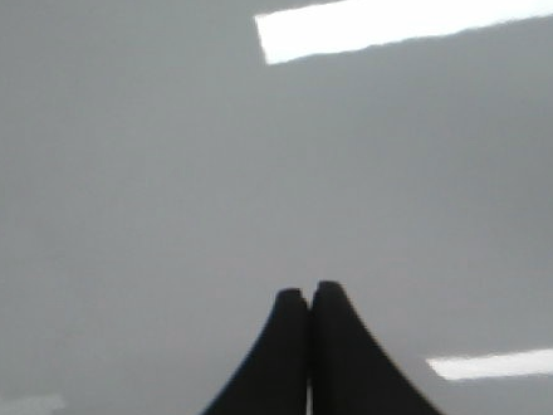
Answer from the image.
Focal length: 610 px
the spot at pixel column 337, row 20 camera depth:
288 mm
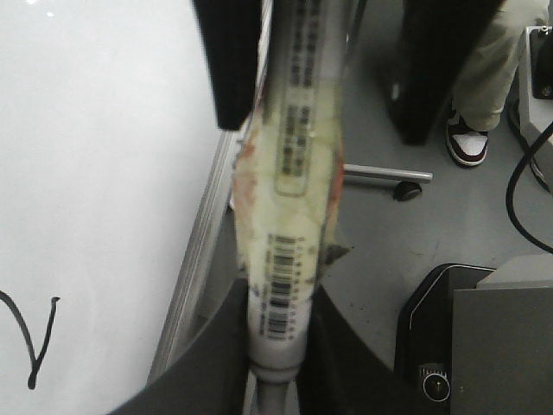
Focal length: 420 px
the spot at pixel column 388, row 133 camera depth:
1233 mm
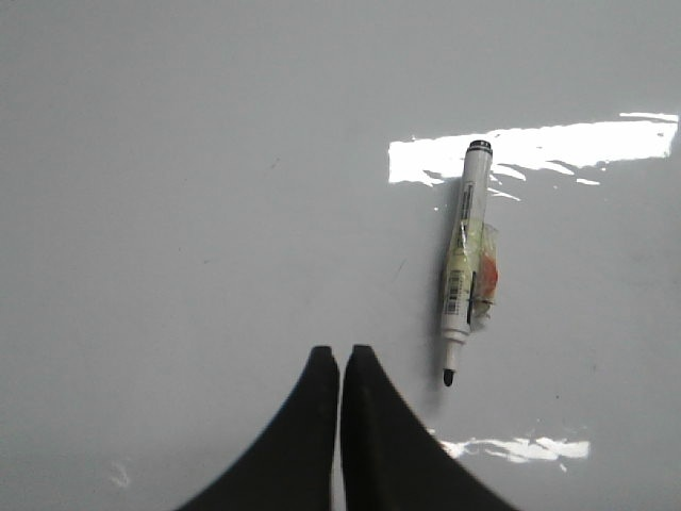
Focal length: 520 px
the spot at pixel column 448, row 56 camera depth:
355 mm
